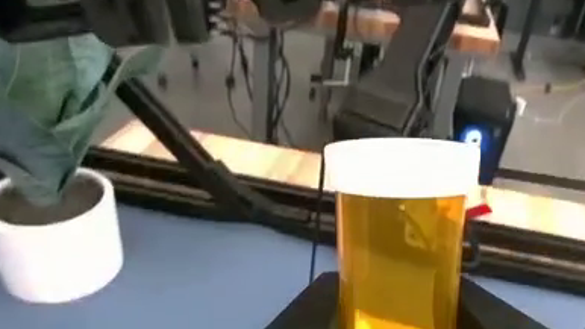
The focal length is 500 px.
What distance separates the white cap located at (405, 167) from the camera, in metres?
Approximately 0.075 metres
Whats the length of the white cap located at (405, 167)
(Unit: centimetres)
Approximately 2.5 centimetres
